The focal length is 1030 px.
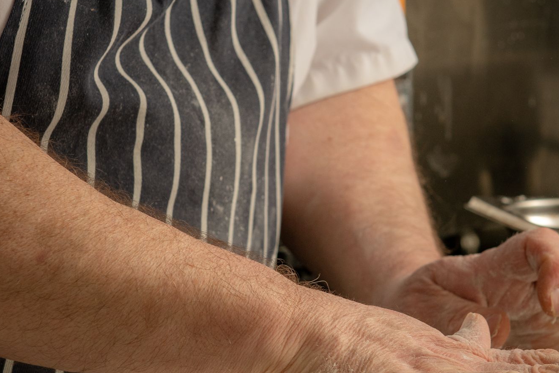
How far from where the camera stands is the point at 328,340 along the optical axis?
750 mm

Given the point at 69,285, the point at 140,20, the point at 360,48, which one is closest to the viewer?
the point at 69,285

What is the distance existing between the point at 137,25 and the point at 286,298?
1.16 feet

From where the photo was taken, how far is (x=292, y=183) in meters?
1.31

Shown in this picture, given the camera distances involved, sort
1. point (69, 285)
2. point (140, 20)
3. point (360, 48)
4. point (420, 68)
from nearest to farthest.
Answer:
point (69, 285), point (140, 20), point (360, 48), point (420, 68)

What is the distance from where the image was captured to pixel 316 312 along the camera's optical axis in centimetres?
76

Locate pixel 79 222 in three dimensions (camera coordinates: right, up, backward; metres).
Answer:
(-0.14, -0.02, -0.71)

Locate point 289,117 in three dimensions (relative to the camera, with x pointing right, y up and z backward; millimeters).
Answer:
(13, 89, -1330)

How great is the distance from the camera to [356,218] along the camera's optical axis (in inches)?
48.0

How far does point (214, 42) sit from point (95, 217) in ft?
1.30

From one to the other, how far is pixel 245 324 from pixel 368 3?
0.66m

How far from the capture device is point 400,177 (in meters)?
1.28

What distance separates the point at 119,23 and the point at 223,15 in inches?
6.1

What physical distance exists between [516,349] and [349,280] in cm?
32

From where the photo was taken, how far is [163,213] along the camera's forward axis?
100 centimetres

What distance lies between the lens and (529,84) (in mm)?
1873

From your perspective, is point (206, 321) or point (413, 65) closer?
point (206, 321)

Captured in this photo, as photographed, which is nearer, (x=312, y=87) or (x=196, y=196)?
(x=196, y=196)

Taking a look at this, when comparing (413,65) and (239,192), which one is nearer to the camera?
(239,192)

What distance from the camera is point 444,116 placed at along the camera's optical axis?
1710mm

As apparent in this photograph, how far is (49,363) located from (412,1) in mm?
1052

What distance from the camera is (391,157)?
4.26ft

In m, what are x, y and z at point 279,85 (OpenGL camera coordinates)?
(0.00, 0.11, -1.15)
